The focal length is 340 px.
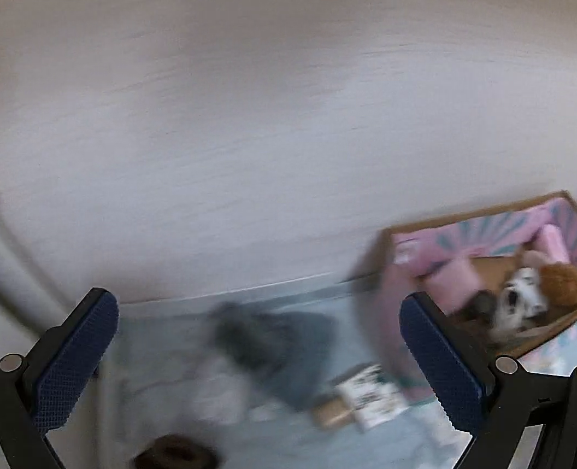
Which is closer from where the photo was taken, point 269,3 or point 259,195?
point 269,3

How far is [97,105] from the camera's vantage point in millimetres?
191

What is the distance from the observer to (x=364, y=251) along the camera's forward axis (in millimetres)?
390

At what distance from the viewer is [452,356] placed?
78 mm

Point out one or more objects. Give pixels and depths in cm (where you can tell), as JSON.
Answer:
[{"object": "dark grey cloth", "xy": [276, 349], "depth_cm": 32.4}, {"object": "small printed pack", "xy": [369, 396], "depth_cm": 31.6}, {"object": "dark ring", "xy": [178, 461]}, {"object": "brown plush toy", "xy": [560, 283]}]

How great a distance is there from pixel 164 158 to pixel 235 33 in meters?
0.11

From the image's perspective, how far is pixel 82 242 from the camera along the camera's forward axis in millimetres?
279

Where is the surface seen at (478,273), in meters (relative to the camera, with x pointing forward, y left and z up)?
(0.394, -0.252, -0.054)

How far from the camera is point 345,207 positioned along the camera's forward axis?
1.072 feet

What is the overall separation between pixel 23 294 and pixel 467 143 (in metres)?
0.46

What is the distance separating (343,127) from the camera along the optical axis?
0.26 metres

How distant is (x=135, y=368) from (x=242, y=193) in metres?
0.25

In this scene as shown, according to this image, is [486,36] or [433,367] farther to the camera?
[486,36]

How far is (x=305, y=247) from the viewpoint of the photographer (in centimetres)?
35.8

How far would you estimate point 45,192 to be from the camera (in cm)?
22.8

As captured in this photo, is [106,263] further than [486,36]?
Yes

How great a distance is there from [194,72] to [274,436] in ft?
1.14

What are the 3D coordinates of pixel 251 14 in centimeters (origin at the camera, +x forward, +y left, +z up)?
(17.6, 2.1, 13.6)
